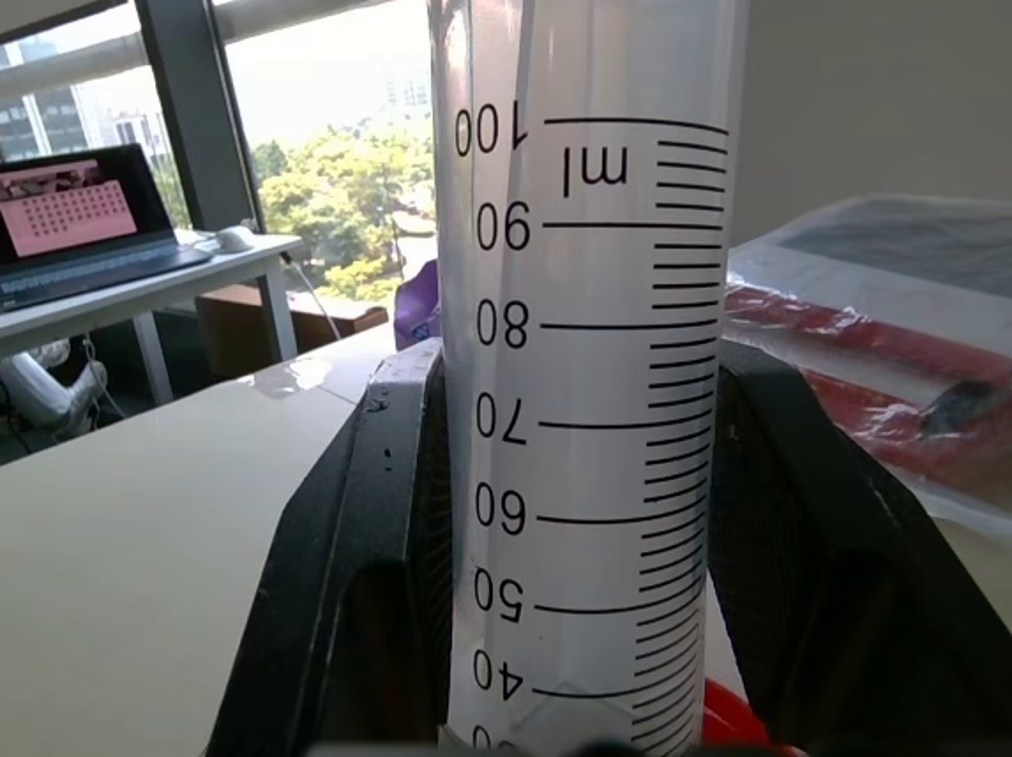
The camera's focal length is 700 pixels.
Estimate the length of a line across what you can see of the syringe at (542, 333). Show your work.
Physical size ≈ 3.0 cm
Edge pixels: (445, 333), (719, 333)
Size in the image = 719 − 445 = 274 px
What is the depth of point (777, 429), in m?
0.070
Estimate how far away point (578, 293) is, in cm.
6.7
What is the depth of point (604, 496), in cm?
7.2
